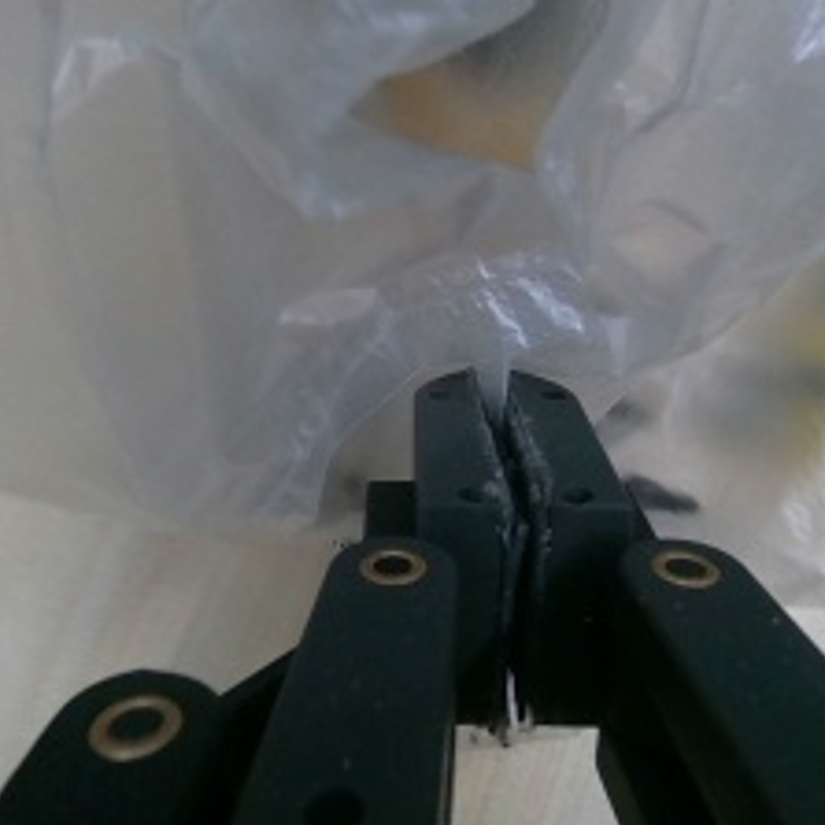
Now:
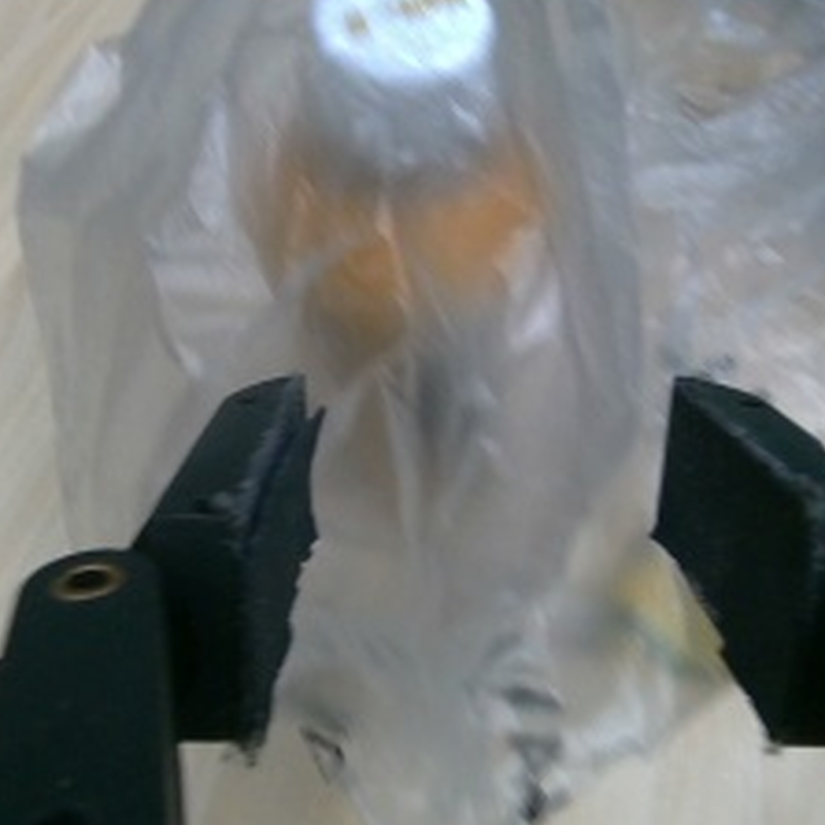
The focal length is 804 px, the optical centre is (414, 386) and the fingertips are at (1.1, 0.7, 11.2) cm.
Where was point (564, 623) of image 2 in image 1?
[710, 398]
